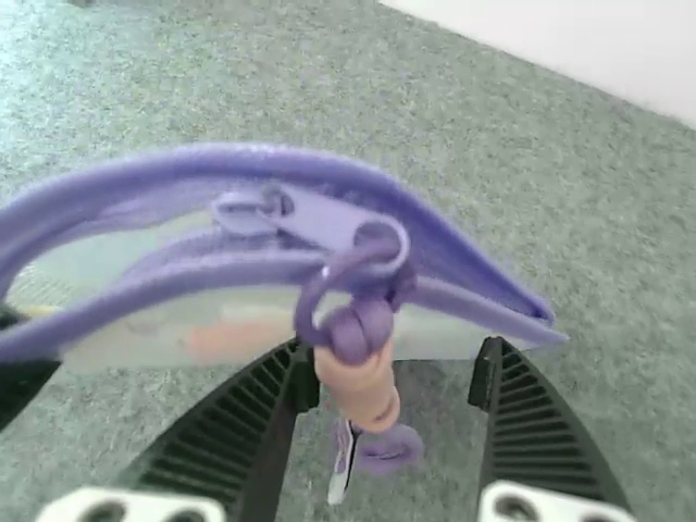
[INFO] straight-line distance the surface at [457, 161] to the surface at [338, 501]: 233 mm
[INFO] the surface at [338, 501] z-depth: 255 mm
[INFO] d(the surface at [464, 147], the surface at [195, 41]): 239 mm
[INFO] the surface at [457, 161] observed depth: 352 mm
